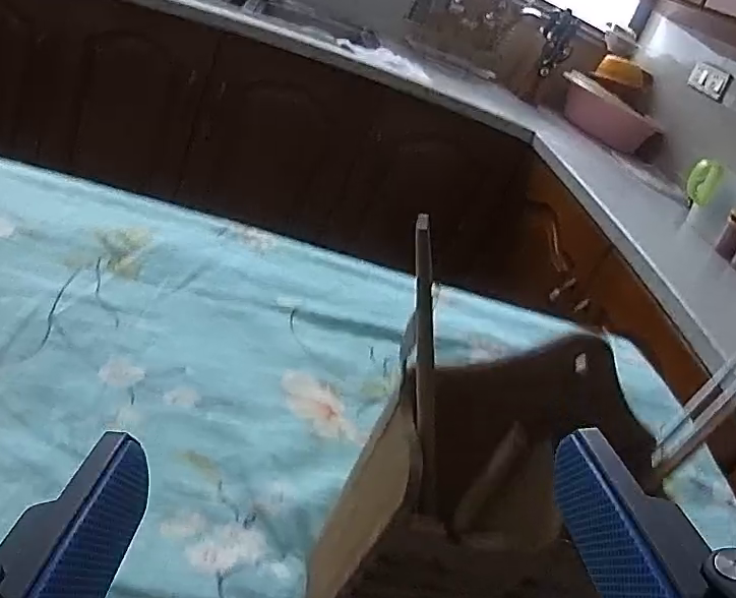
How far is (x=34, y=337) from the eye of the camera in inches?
14.93

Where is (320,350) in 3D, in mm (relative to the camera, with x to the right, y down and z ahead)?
(-36, 39, 495)

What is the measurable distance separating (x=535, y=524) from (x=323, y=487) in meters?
0.155

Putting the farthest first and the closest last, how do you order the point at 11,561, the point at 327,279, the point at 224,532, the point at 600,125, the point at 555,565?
the point at 600,125
the point at 327,279
the point at 224,532
the point at 555,565
the point at 11,561

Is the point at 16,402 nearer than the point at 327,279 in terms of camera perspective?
Yes

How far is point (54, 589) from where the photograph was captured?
73 millimetres

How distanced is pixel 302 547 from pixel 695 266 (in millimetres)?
1073

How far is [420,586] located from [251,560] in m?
0.100

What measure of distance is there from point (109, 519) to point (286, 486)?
28.4 centimetres

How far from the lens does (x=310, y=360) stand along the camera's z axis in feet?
1.571

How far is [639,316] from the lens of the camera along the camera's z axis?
1.033 metres

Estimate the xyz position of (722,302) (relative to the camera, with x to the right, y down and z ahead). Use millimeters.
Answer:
(629, 10, 1026)

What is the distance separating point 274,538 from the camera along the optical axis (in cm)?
33.2

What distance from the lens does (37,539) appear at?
0.256 ft

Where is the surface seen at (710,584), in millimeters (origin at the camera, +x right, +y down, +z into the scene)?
(48, 39, 74)

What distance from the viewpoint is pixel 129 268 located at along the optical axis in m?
0.477

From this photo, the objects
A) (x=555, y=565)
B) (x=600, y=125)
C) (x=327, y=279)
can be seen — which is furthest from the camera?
(x=600, y=125)

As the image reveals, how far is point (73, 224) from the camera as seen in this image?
1.622ft

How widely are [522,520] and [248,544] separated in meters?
0.147

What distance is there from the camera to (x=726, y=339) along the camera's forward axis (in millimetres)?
868

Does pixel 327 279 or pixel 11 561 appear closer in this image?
pixel 11 561

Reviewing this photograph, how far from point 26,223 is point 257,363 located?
8.82 inches

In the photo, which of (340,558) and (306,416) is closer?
(340,558)
